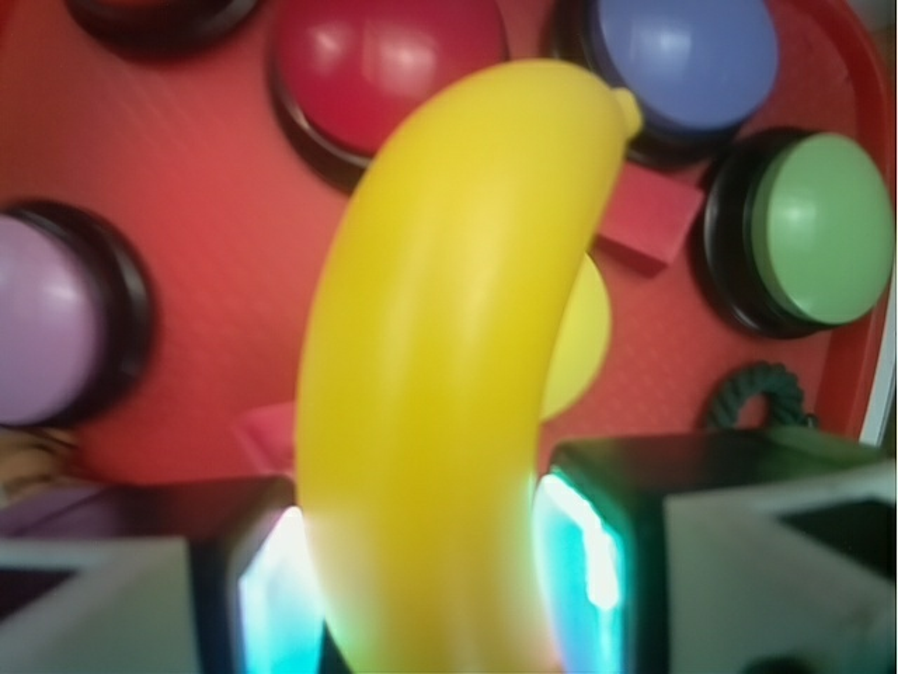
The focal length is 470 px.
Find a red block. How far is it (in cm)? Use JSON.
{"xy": [647, 225], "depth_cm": 16.2}
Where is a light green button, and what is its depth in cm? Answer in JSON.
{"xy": [821, 225], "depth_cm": 15.3}
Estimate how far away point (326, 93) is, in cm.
13.7
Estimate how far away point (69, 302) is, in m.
0.139
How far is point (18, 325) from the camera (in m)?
0.137
